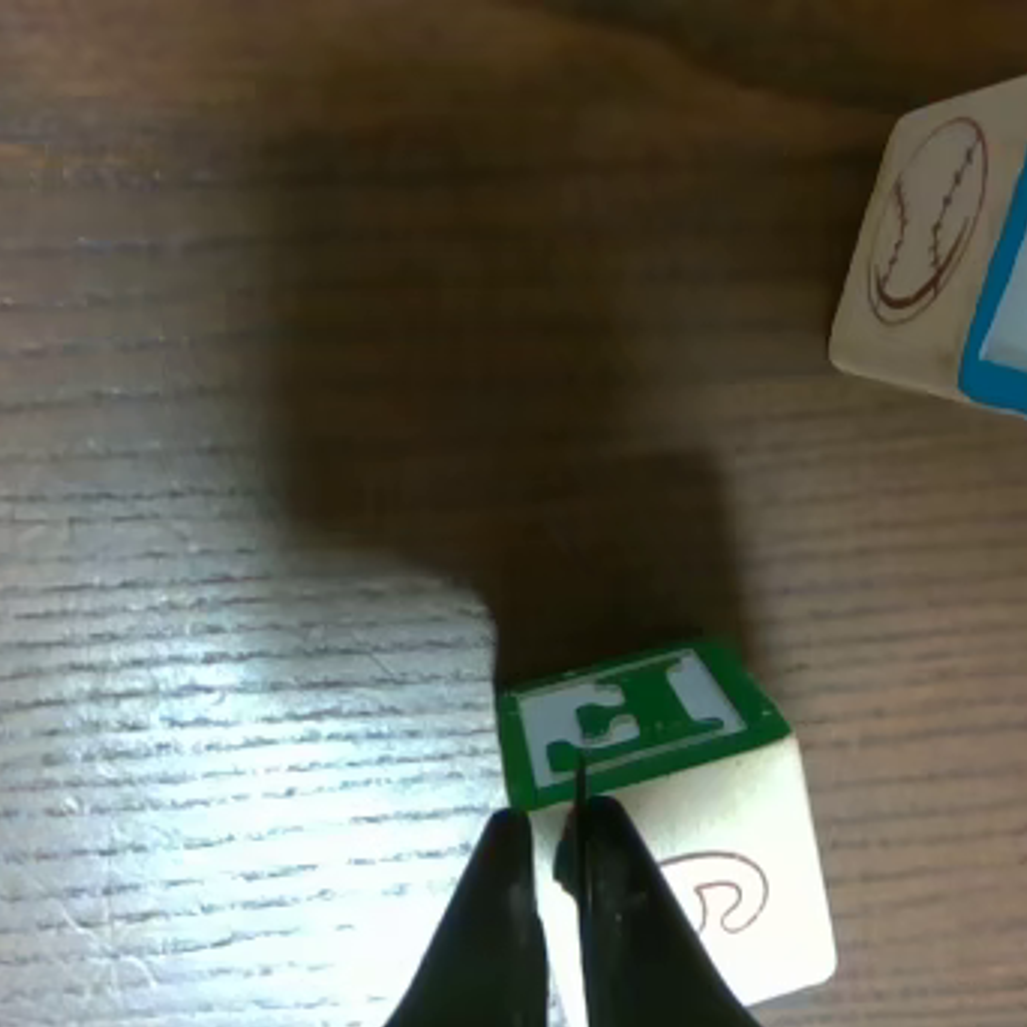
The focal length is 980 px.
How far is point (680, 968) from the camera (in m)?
0.063
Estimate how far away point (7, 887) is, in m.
0.122
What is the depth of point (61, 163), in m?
0.102
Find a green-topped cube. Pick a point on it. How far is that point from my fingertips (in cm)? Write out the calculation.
Where the fingertips would meet: at (532, 893), depth ≈ 9.5 cm
Green-topped cube: at (647, 716), depth ≈ 11.0 cm
Ahead = object depth − fingertip depth = 11.0 − 9.5 = 1.5 cm
Right of the fingertips ≈ 1.3 cm
Down from the fingertips ≈ -1.5 cm
Distance = √(ahead² + right² + down²) = √(1.5² + 1.3² + (-1.5)²) = 2.5 cm
